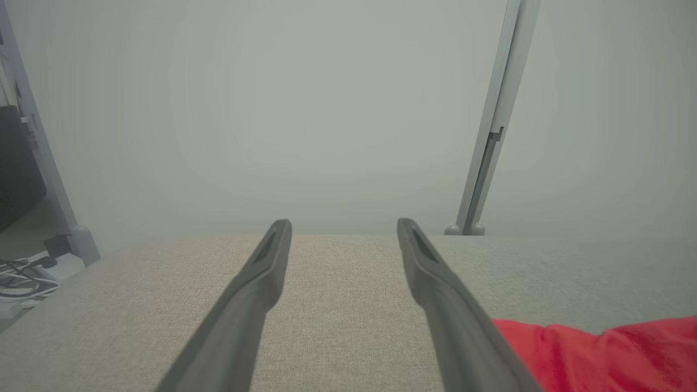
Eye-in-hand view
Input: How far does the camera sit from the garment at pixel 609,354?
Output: 18.1 centimetres.
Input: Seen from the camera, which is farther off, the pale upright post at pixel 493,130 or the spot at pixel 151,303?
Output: The pale upright post at pixel 493,130.
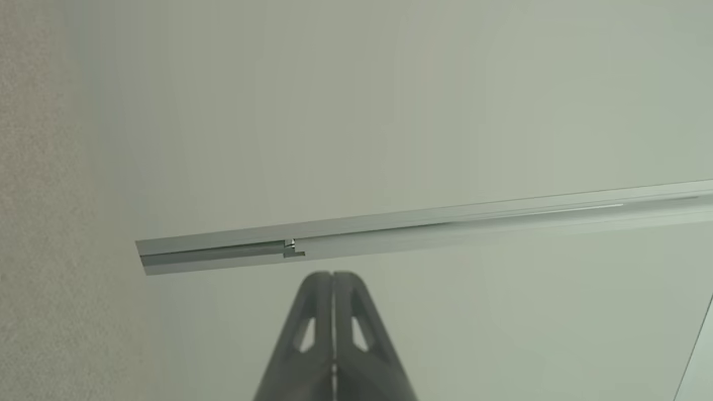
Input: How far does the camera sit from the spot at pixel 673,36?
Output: 71.9 centimetres.
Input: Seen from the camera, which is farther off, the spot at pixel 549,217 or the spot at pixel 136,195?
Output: The spot at pixel 549,217.
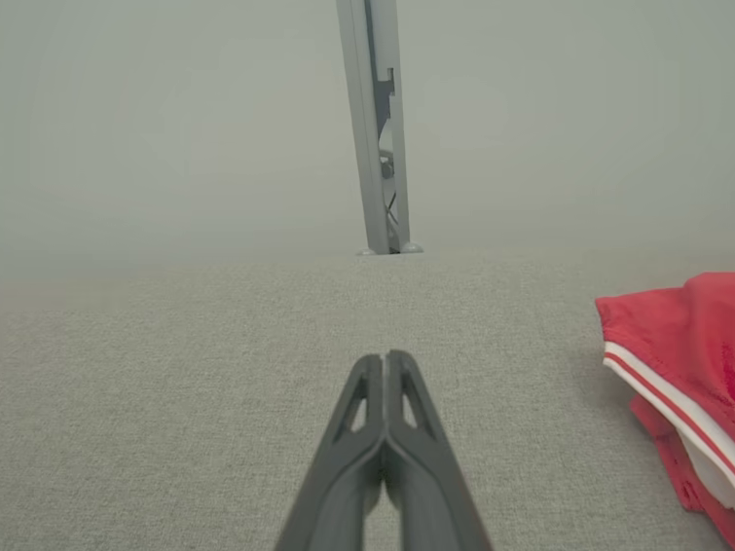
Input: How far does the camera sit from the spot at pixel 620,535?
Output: 20.3 centimetres.
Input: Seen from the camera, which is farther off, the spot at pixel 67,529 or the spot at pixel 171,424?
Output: The spot at pixel 171,424.
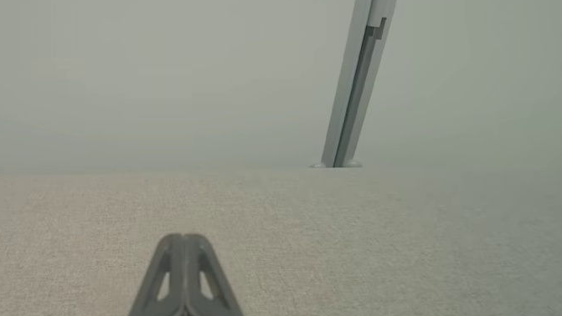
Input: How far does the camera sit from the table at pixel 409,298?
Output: 30.8 centimetres.
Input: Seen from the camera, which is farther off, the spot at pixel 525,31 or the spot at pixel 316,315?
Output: The spot at pixel 525,31.
